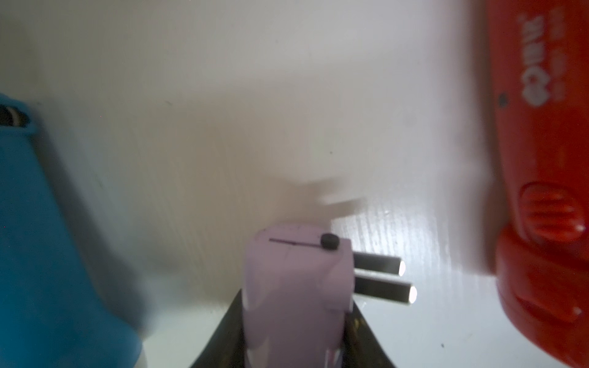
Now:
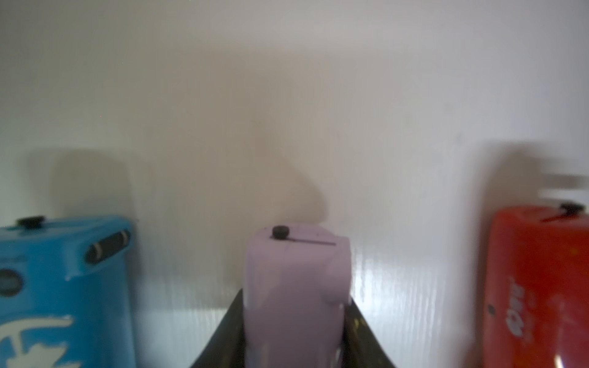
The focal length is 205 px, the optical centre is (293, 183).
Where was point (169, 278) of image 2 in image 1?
[98, 171]
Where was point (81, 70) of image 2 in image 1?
out of view
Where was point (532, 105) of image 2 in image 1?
out of view
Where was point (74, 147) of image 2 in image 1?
out of view
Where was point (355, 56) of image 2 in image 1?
out of view
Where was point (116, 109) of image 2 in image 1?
out of view
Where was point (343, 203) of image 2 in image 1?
[270, 11]
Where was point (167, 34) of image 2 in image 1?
out of view
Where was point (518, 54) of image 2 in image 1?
out of view
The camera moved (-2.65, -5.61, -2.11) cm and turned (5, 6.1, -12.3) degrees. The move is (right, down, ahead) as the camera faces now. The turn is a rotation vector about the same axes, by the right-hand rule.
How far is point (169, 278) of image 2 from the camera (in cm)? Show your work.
Match in image 1: (98, 171)
Lens distortion: small, but non-square pixels can throw off triangulation
Depth ≈ 9.5 cm
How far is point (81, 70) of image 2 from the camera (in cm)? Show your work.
Match in image 1: out of view, so can't triangulate
Depth ≈ 7.6 cm
